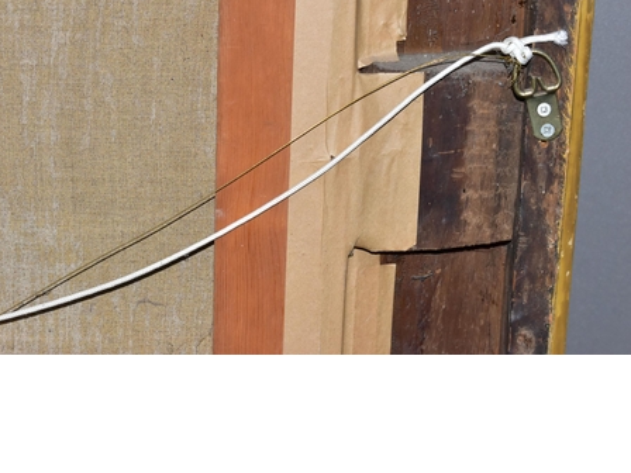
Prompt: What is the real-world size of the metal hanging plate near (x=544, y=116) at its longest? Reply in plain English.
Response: 0.025 m, roughly.

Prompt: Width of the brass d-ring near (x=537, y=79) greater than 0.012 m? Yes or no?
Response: yes

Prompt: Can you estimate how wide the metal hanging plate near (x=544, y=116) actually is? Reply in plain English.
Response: Somewhere near 0.015 m.

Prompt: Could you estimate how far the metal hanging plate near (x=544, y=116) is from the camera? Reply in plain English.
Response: 0.660 m, roughly.

